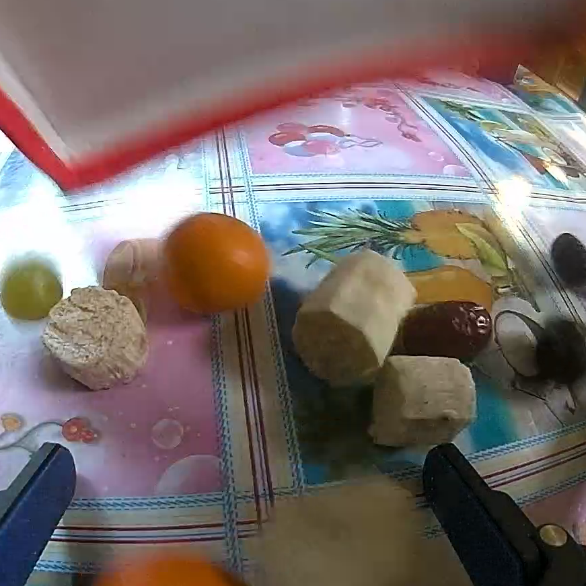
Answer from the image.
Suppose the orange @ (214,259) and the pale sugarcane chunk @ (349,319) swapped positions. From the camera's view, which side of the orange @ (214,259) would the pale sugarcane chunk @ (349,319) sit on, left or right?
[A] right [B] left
[B]
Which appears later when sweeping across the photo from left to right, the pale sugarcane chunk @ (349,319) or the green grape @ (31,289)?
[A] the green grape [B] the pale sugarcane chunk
[B]
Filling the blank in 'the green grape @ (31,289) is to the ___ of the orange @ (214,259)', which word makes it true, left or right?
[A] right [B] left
[B]
